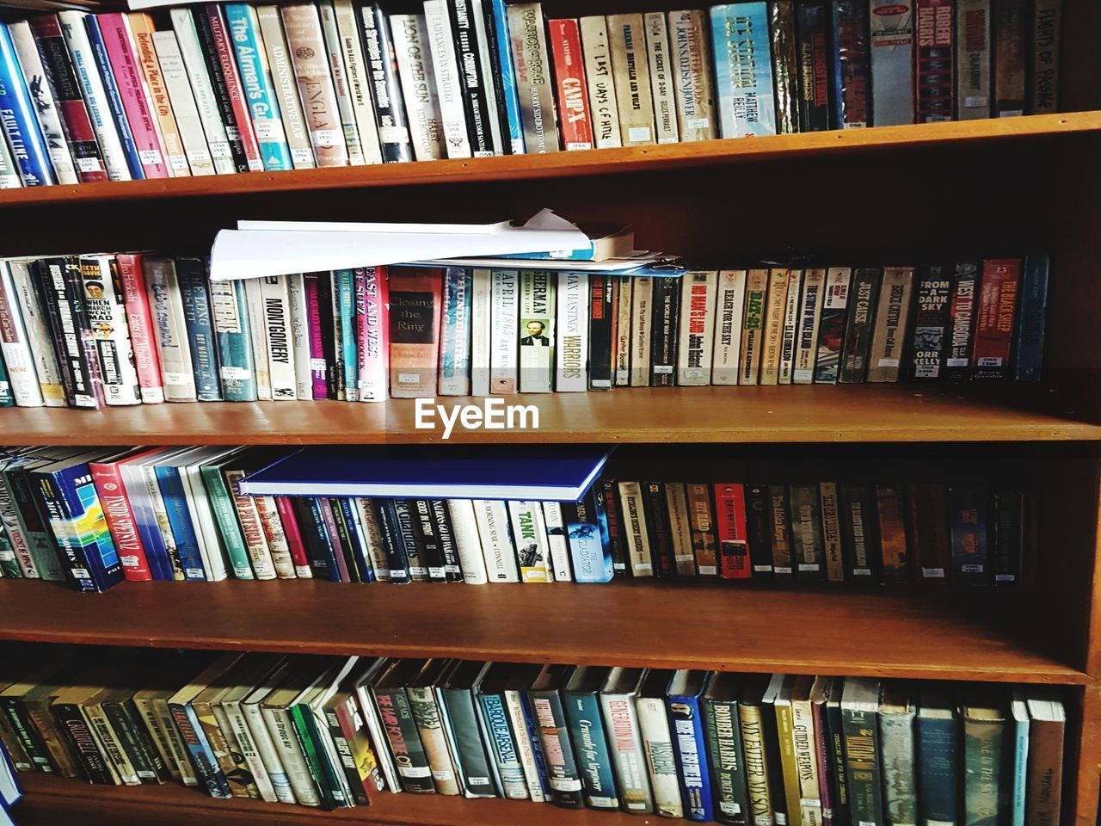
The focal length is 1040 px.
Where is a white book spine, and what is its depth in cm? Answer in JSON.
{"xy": [95, 95], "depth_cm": 138.1}
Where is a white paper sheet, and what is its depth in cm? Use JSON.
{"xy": [376, 246], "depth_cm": 140.0}
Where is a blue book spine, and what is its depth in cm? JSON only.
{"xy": [114, 98], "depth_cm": 138.2}
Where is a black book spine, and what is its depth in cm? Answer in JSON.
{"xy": [220, 86], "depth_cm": 135.4}
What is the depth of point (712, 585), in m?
1.549
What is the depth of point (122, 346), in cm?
153.0
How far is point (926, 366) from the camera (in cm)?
139.7
